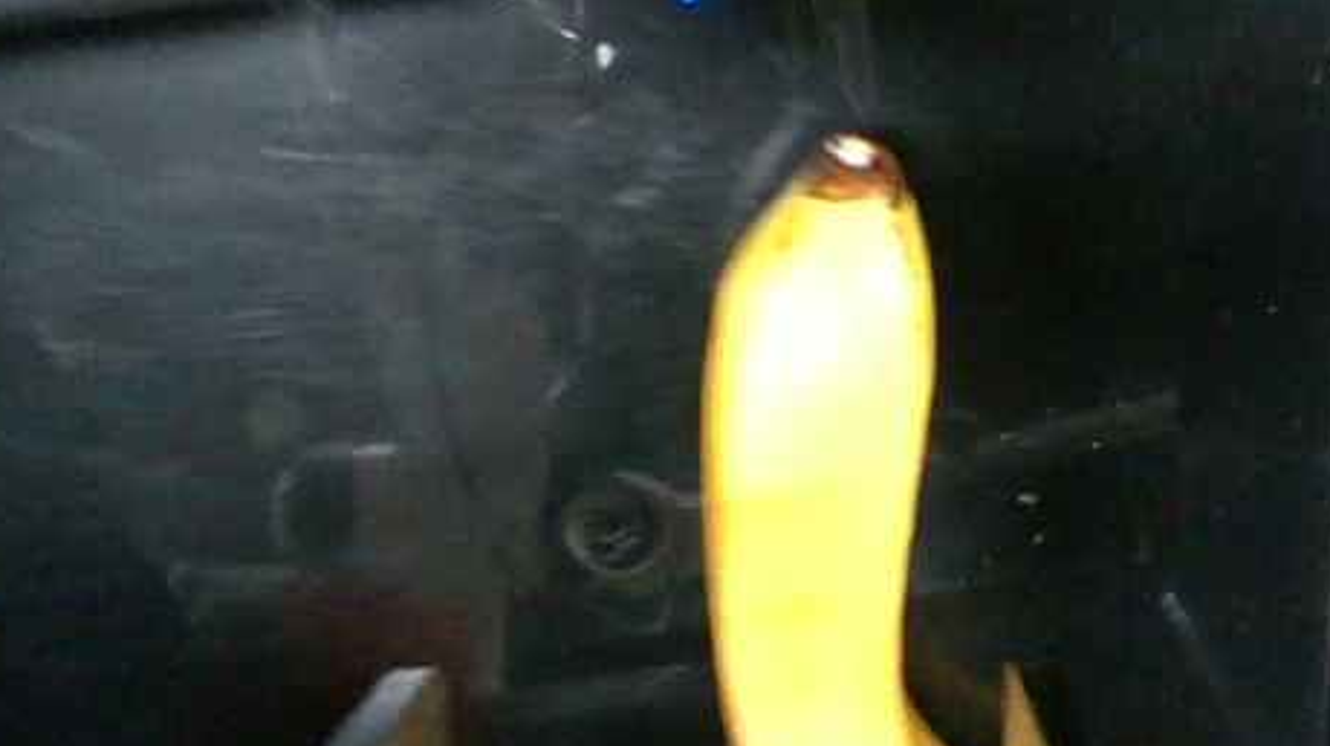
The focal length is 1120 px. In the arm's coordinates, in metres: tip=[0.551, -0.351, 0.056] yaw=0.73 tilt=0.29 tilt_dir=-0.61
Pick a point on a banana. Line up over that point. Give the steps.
Banana: pixel (816, 530)
Going straight down, the gripper lands at: (728, 578)
Gap right in the image ≈ 0.015 m
Gap up in the image ≈ 0.009 m
Image right, in the arm's axes = (cos(yaw), sin(yaw)) = (cos(0.73), sin(0.73)) = (0.745, 0.667)
Image up, in the arm's axes = (-sin(yaw), cos(yaw)) = (-0.667, 0.745)
Move = gap right × image right + gap up × image up = 0.015 × (0.745, 0.667) + 0.009 × (-0.667, 0.745) = (0.005, 0.017) m
Target = tip + move = (0.551, -0.351) + (0.005, 0.017) = (0.556, -0.334) m
Distance to move = √(0.005² + 0.017²) = 0.018 m
Already lined up (within 0.02 m)? 0.018 < 0.02, so yes
